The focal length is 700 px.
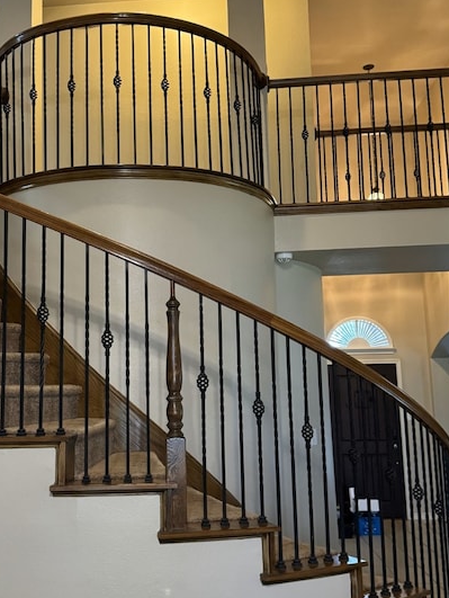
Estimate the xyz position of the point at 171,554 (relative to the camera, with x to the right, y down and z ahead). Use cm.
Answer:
(-22, 104, 286)

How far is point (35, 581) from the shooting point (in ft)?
9.25

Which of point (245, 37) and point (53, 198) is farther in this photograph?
point (245, 37)

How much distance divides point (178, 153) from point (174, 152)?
0.68 feet

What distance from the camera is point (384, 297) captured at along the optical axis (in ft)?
35.5

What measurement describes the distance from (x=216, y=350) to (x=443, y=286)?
241 inches

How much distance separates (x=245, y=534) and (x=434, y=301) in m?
7.90

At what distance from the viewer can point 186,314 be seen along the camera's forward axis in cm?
440

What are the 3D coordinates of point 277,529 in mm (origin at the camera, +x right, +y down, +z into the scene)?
(217, 961, 2967)

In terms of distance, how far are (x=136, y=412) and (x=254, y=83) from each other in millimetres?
2773

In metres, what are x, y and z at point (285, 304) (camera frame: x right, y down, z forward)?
(0.48, 0.04, 5.62)

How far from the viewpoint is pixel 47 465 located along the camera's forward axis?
2885mm

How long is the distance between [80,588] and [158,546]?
1.15 feet

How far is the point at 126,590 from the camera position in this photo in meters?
2.82

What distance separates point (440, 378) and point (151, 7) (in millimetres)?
6514

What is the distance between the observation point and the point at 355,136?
11163 millimetres

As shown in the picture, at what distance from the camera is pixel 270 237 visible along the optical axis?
5.25 metres

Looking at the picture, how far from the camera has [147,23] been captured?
15.3ft

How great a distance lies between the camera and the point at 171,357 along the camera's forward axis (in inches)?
117

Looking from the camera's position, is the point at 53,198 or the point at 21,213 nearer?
the point at 21,213

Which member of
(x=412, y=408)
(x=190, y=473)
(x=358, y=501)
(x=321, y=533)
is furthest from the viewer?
(x=321, y=533)

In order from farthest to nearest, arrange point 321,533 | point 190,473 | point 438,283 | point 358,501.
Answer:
point 438,283 > point 321,533 > point 190,473 > point 358,501

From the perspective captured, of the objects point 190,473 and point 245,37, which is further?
point 245,37
